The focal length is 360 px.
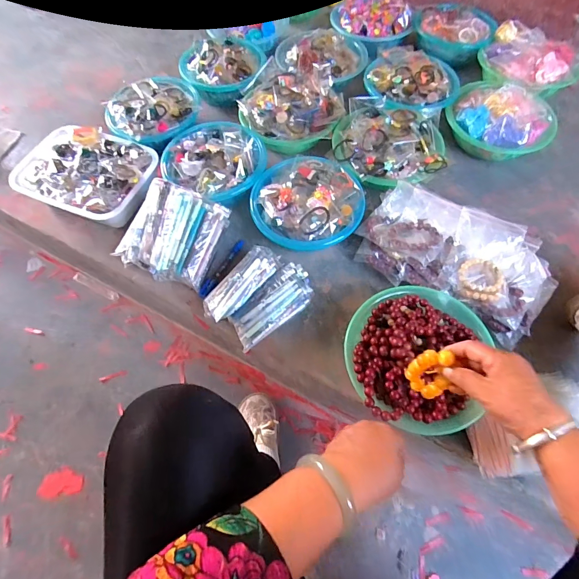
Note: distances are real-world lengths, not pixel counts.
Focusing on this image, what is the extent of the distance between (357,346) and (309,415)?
10.60 inches

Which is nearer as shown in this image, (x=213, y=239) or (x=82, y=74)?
(x=213, y=239)

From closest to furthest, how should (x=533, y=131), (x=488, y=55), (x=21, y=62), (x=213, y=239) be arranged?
1. (x=213, y=239)
2. (x=533, y=131)
3. (x=488, y=55)
4. (x=21, y=62)

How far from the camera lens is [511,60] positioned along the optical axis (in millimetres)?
880

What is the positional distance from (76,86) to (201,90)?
0.36 meters

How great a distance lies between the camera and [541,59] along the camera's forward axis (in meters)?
0.86

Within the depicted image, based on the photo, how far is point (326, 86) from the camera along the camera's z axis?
0.85 meters

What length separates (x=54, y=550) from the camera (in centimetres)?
69.2

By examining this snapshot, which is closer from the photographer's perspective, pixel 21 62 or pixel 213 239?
pixel 213 239

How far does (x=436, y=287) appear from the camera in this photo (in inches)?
26.01

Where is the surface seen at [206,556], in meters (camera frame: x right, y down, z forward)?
(-0.063, 0.203, 0.271)

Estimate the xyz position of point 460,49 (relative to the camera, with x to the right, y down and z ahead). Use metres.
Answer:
(0.476, -0.668, 0.993)

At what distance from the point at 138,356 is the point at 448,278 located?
0.70m

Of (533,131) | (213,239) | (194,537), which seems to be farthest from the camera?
(533,131)

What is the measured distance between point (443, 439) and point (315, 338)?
0.875 ft

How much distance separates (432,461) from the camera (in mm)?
731

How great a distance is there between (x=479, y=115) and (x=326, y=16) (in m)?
0.56

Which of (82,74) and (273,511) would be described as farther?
(82,74)

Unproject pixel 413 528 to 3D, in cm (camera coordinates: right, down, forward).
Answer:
(23.7, 45.8, 68.6)

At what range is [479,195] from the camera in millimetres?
824

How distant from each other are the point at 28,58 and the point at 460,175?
1273 millimetres

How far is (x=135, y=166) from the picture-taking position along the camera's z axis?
0.78m

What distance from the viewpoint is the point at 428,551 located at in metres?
0.67
